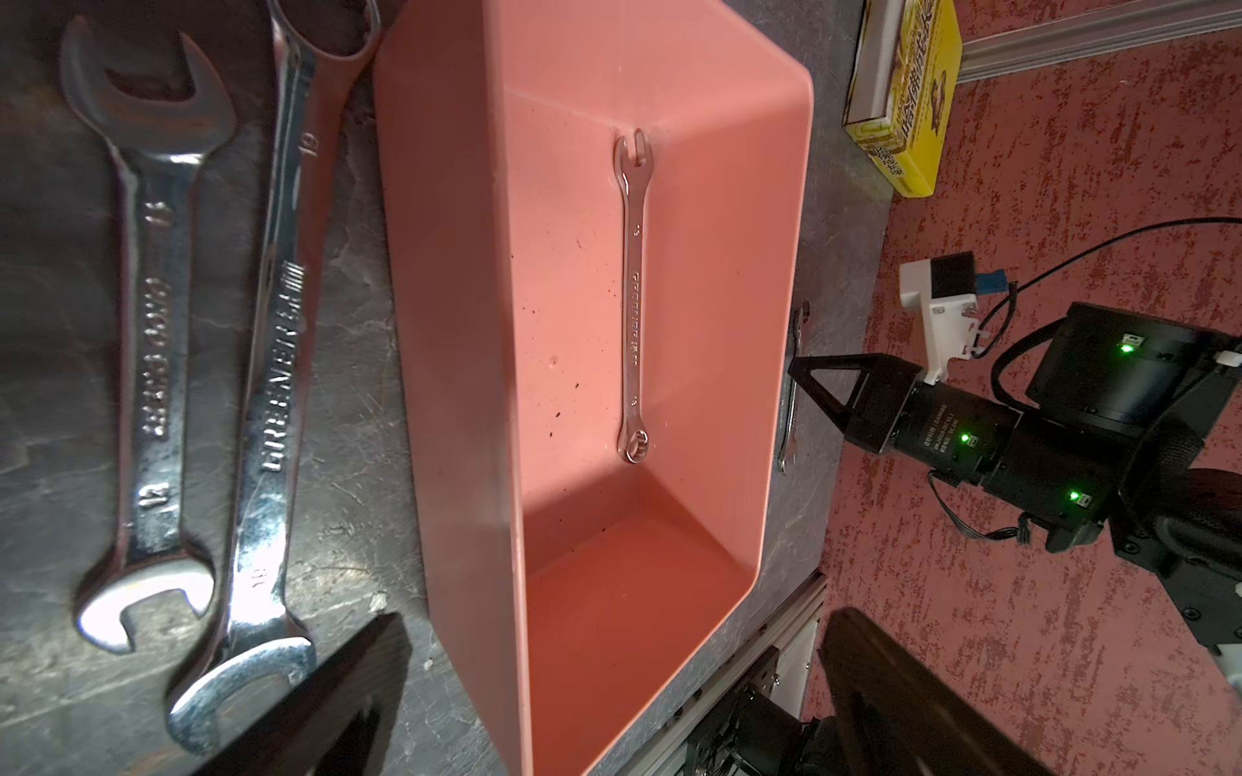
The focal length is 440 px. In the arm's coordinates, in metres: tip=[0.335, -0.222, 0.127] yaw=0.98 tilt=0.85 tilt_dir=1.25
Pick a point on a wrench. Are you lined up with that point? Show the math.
Wrench: at (256, 642)
Going straight down, the gripper lands at: (511, 551)
Gap right in the picture ≈ -0.053 m
Gap up in the picture ≈ -0.040 m
Picture right, in the arm's axes = (cos(yaw), sin(yaw)) = (cos(0.98), sin(0.98)) = (0.557, 0.830)
Picture up, in the arm's axes = (-sin(yaw), cos(yaw)) = (-0.830, 0.557)
Move = gap right × picture right + gap up × picture up = -0.053 × (0.557, 0.830) + (-0.040) × (-0.830, 0.557) = (0.004, -0.066) m
New position = tip + move = (0.335, -0.222) + (0.004, -0.066) = (0.339, -0.288) m
Distance to move = √(0.004² + (-0.066)²) = 0.066 m
Lined up (within 0.02 m)? 0.066 ≥ 0.02, so no
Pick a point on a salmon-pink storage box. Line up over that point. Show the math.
Salmon-pink storage box: at (592, 561)
Going straight down, the gripper lands at: (511, 551)
Gap right in the picture ≈ 0.092 m
Gap up in the picture ≈ -0.085 m
Picture right, in the arm's axes = (cos(yaw), sin(yaw)) = (cos(0.98), sin(0.98)) = (0.557, 0.830)
Picture up, in the arm's axes = (-sin(yaw), cos(yaw)) = (-0.830, 0.557)
Move = gap right × picture right + gap up × picture up = 0.092 × (0.557, 0.830) + (-0.085) × (-0.830, 0.557) = (0.122, 0.029) m
New position = tip + move = (0.335, -0.222) + (0.122, 0.029) = (0.457, -0.193) m
Distance to move = √(0.122² + 0.029²) = 0.125 m
Lined up before moving (within 0.02 m)? 0.125 ≥ 0.02, so no
